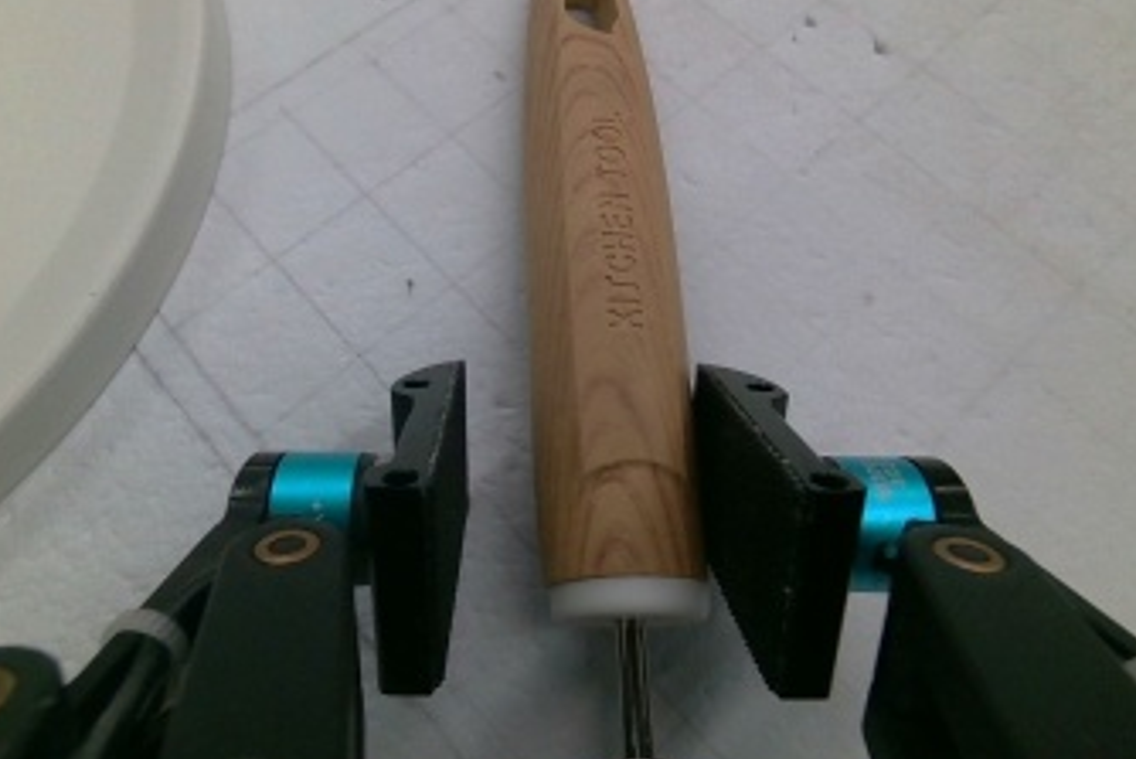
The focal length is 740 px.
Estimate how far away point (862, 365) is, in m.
0.120
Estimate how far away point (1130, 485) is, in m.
0.113
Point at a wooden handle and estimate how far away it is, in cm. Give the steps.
Position in the image: (607, 325)
Endpoints: (530, 289), (676, 277)
Size in the image = √((676 - 530)² + (289 - 277)²) = 146 px
Real size ≈ 2.1 cm
Depth = focal length · real size / size in the image = 740 · 2.1 / 146 = 10.6 cm
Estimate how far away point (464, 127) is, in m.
0.136
